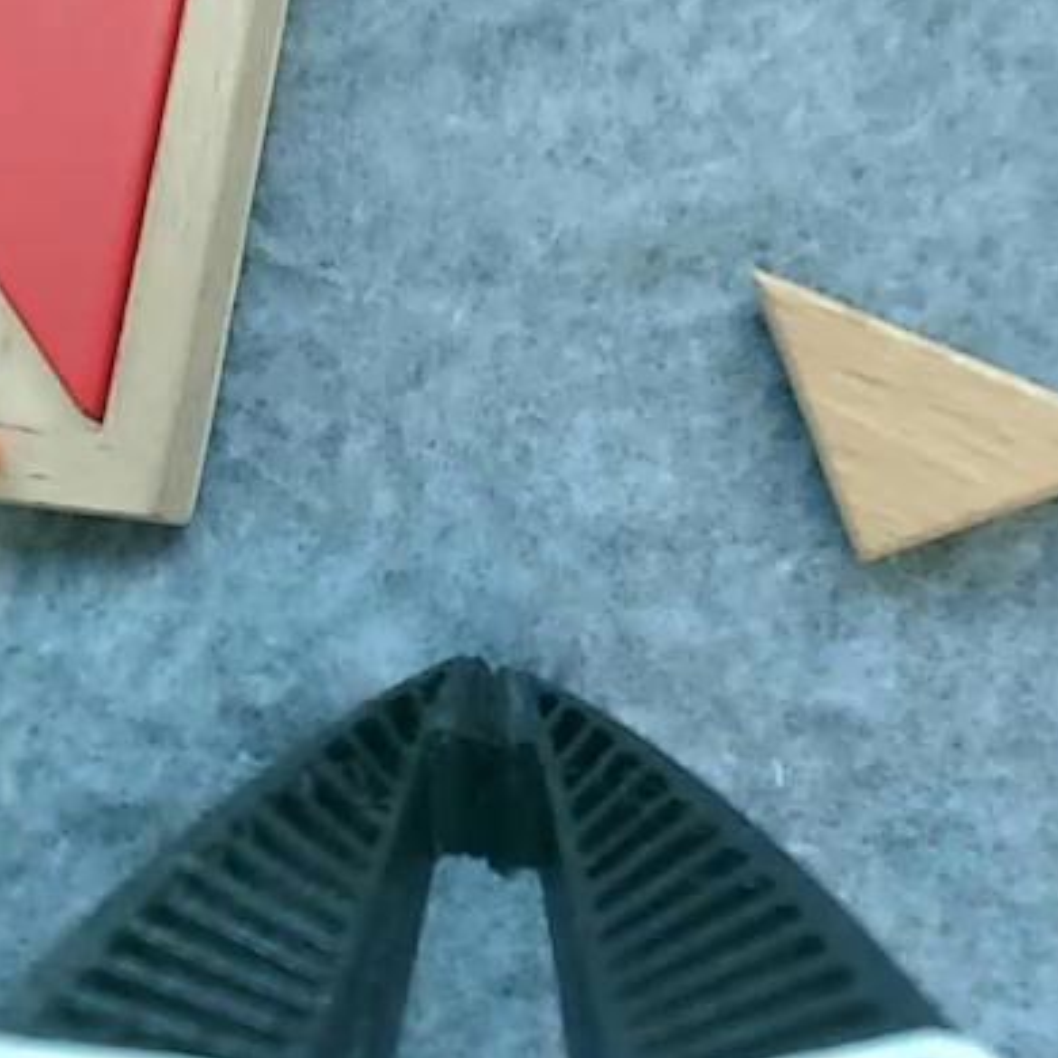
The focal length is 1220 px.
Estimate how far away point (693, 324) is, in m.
0.142
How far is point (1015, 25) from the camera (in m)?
0.141
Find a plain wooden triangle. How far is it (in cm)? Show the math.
Pixel: (942, 421)
Endpoints: (888, 554), (971, 356)
Span in pixels = √((971 − 888)² + (554 − 356)²) = 215 px
Physical span ≈ 2.2 cm
Depth = focal length × physical span ÷ span in pixels = 1220 × 2.2 ÷ 215 = 12.5 cm
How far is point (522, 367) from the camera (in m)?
0.145
